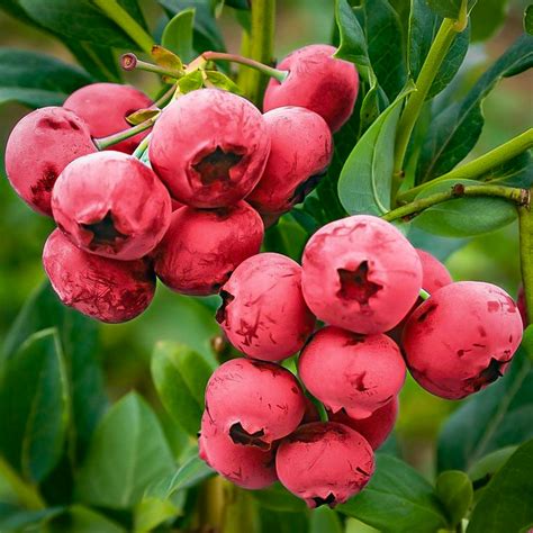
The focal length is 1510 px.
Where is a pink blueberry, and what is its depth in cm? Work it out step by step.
Location: (360, 274)
Edge pixels: (306, 247), (415, 300)
Size in pixels = sqrt((415 - 306)^2 + (300 - 247)^2) = 121 px
Physical size: about 1.5 cm
Distance = focal length * physical size / size in pixels = 1510 * 1.5 / 121 = 18.7 cm
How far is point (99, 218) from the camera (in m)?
0.188
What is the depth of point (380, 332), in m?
0.190
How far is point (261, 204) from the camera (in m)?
0.208
